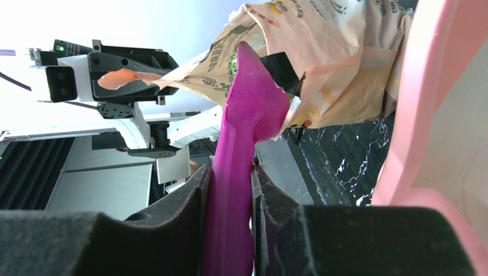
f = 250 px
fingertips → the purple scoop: 4.6 centimetres.
